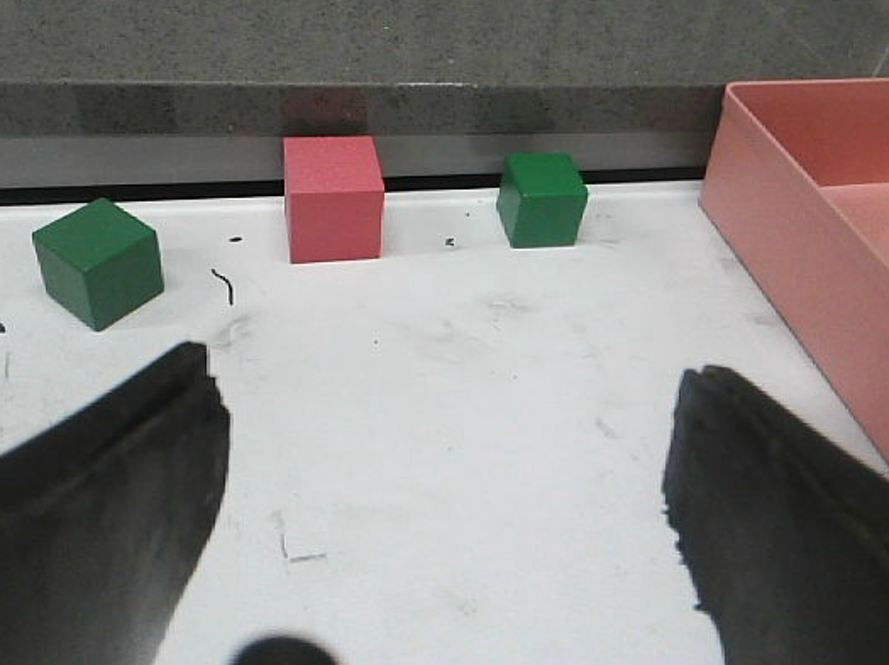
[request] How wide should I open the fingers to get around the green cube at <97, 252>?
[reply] about 7.1 cm
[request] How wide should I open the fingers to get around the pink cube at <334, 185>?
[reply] about 6.1 cm
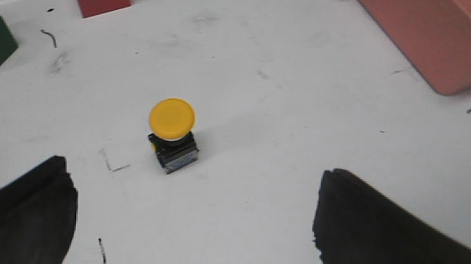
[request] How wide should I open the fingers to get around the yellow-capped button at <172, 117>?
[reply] about 3.7 cm
